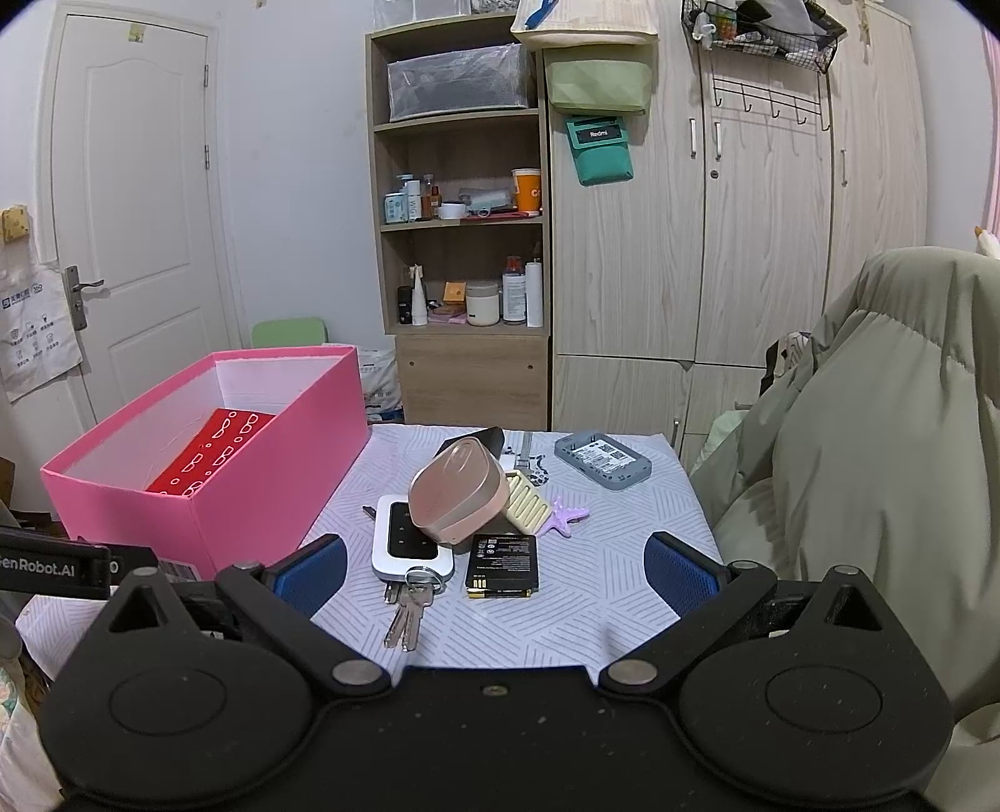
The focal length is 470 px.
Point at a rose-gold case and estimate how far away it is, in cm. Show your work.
Location: (457, 494)
Opposite edges: (412, 520), (500, 466)
Apparent span = sqrt((500 - 412)^2 + (520 - 466)^2) = 103 px
Physical span ≈ 7.4 cm
Distance = focal length * physical span / apparent span = 470 * 7.4 / 103 = 33.8 cm
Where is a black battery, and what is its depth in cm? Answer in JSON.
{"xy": [504, 566], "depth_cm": 30.5}
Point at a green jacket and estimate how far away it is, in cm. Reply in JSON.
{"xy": [875, 438], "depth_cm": 21.5}
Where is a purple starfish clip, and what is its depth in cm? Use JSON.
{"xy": [563, 519], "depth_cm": 34.5}
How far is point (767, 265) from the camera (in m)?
0.993
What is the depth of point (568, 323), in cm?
119.4
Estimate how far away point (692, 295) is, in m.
1.080
